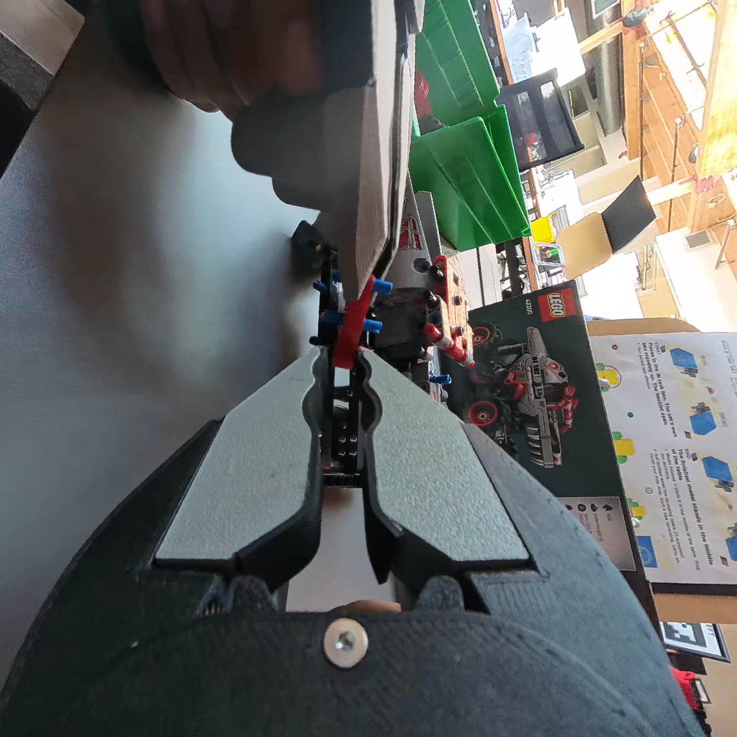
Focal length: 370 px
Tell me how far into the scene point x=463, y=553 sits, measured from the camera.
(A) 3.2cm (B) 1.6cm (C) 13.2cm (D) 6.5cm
D
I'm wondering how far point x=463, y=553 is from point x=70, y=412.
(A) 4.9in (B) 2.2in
A
